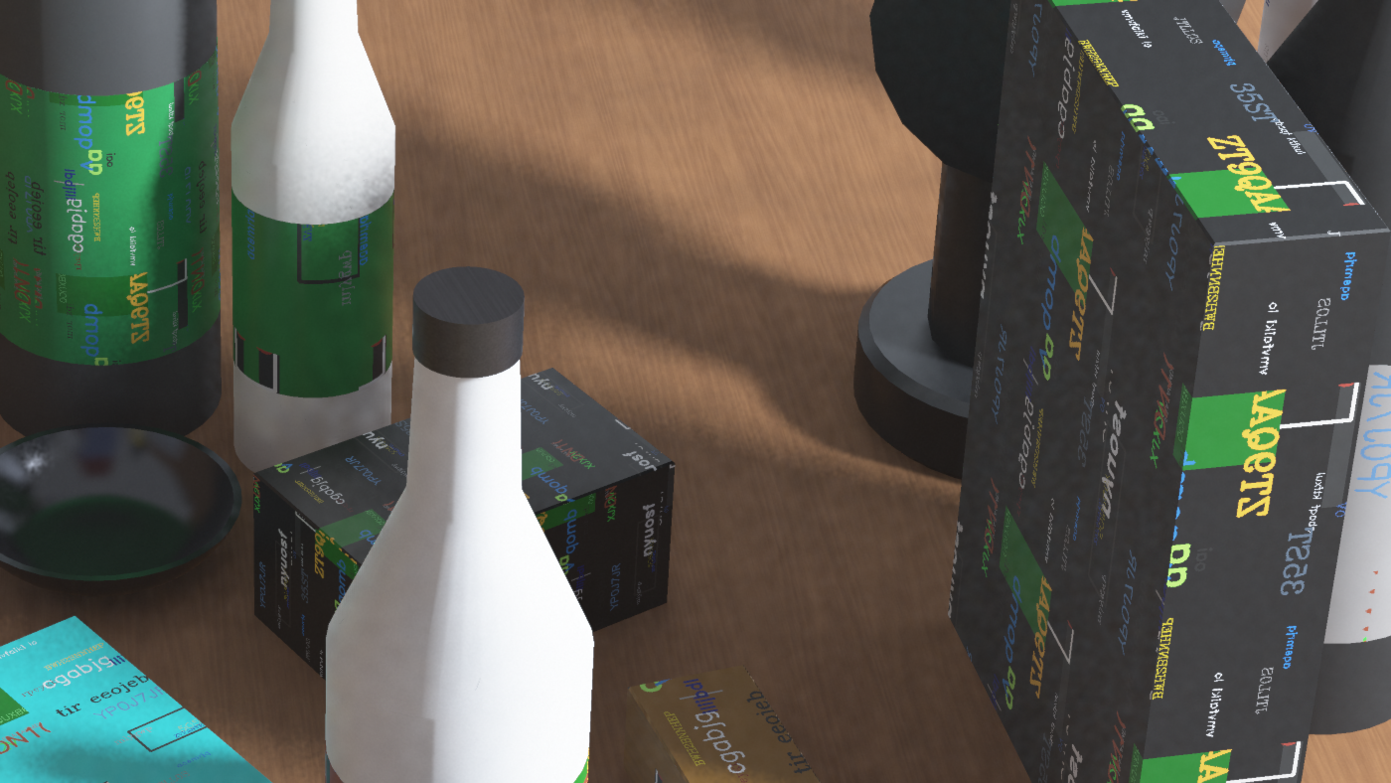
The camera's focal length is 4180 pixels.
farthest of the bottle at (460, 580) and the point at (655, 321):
the point at (655, 321)
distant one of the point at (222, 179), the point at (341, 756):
the point at (222, 179)
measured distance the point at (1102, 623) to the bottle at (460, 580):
0.29 m
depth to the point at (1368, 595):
1.45 m
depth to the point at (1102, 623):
1.36 m
